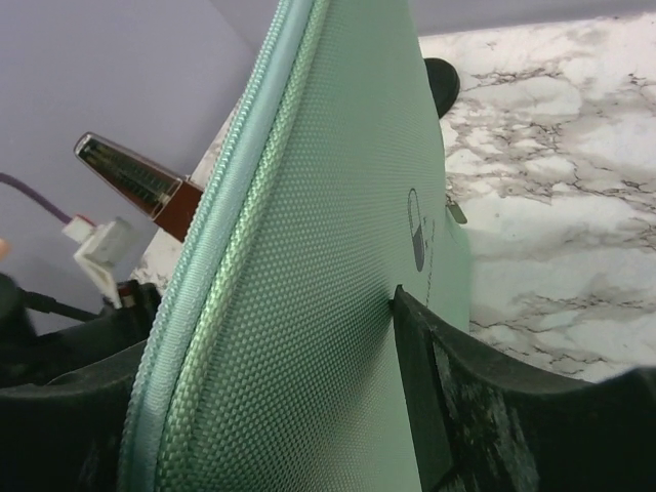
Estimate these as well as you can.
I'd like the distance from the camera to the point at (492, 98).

45.5 centimeters

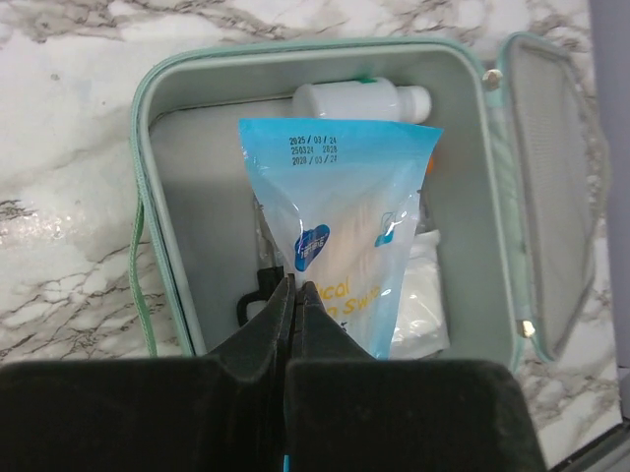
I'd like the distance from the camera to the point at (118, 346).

24.9 centimeters

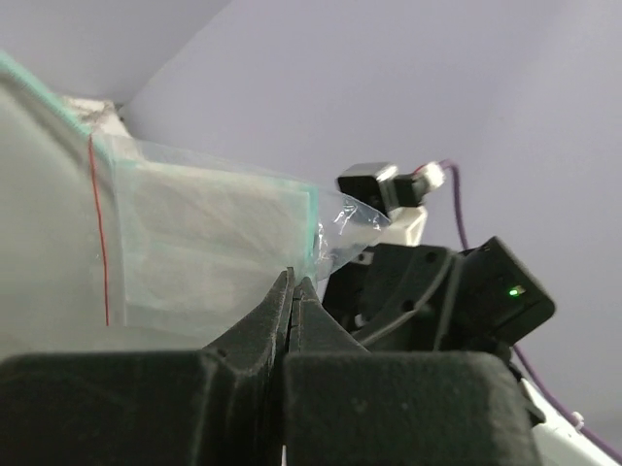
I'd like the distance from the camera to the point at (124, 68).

66.0 centimeters

